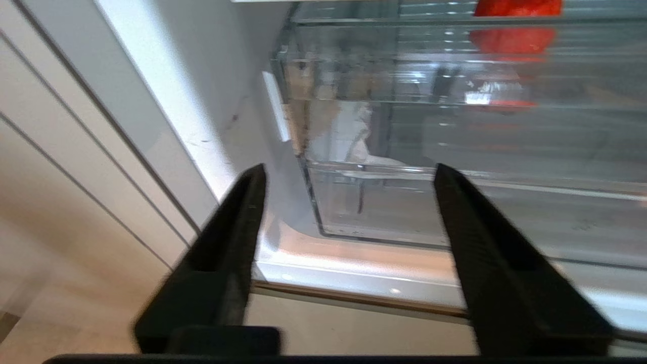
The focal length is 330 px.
How distant is the spot at (399, 268) from the spot at (241, 163)? (Unit: centimetres)
12.7
Is the spot at (336, 256) less than 14 centimeters from the camera?
no
What's the camera's distance to the spot at (395, 259)? (Unit: centimetres)
22.8
